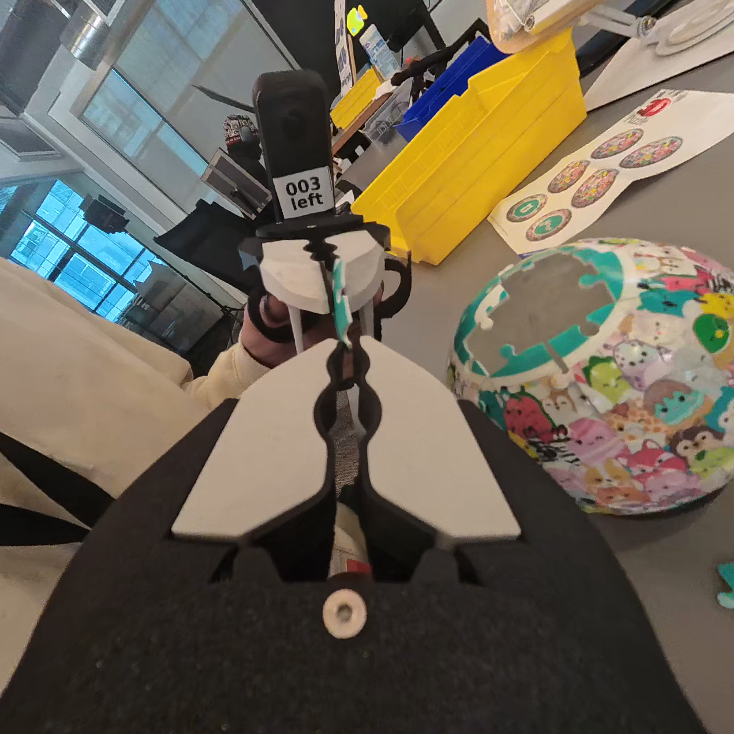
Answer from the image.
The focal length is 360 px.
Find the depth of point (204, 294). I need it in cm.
approximately 441.8 centimetres

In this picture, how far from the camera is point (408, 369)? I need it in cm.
approximately 10.8 centimetres

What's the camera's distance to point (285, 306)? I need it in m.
approximately 0.221 metres

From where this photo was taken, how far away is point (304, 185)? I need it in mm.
approximately 244 millimetres

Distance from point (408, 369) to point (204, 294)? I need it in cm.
approximately 489.1 centimetres

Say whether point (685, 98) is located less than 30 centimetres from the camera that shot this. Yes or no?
no

